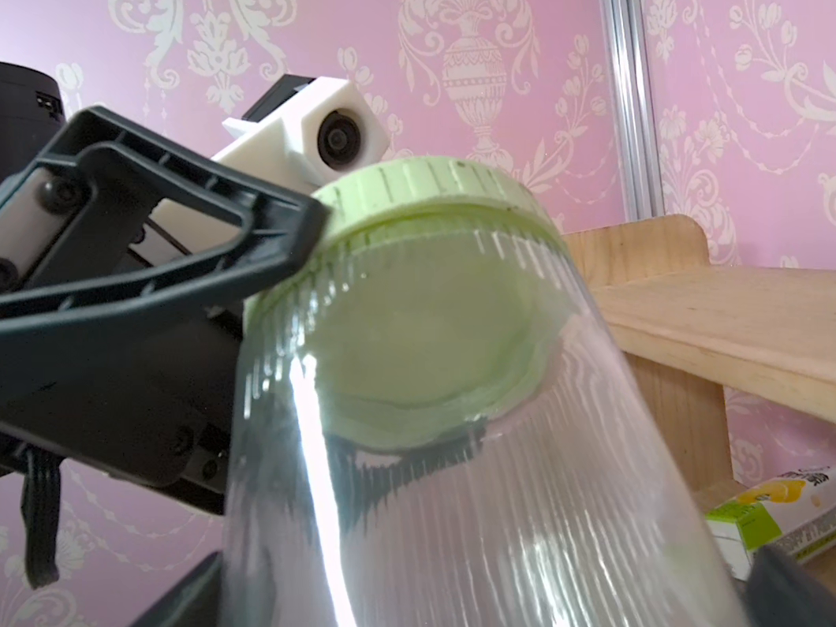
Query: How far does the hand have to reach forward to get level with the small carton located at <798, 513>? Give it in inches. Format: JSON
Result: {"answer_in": 9.1}
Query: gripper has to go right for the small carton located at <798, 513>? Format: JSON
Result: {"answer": true}
